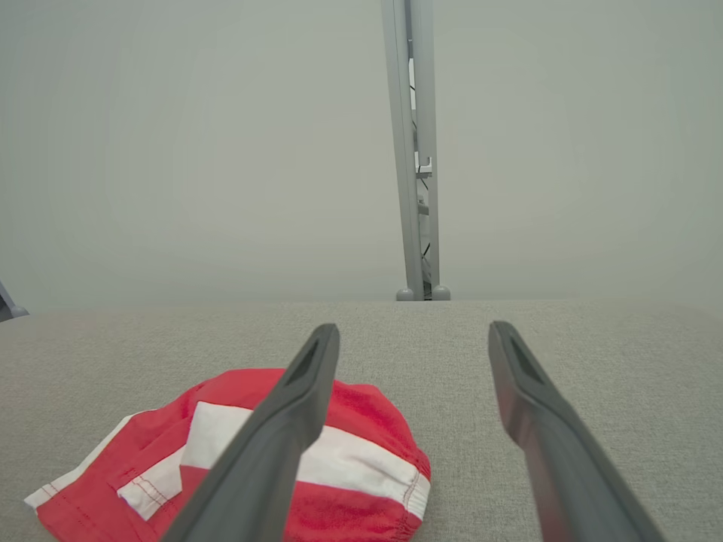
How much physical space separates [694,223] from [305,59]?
0.748 m

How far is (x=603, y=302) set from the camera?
1.429 ft

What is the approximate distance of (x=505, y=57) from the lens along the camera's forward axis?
1.934 feet

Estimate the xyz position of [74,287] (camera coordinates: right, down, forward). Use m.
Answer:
(-0.674, 0.041, 0.947)

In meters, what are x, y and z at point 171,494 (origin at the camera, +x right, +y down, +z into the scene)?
(-0.129, 0.151, 0.253)

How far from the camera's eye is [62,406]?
0.374 meters

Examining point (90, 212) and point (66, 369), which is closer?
point (66, 369)

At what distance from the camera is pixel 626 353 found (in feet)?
1.106

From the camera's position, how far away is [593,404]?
0.281 m

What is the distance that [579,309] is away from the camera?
1.396 ft

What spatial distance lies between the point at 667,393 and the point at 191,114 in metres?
0.817

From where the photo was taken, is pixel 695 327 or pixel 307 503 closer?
pixel 307 503

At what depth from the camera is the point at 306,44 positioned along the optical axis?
64.1cm

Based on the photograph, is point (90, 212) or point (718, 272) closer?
point (718, 272)

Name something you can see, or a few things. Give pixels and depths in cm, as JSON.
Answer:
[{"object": "garment", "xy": [371, 467], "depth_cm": 19.4}]

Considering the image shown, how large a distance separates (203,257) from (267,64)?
41.2cm

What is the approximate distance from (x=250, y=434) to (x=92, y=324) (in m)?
0.599

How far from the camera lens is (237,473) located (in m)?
0.062
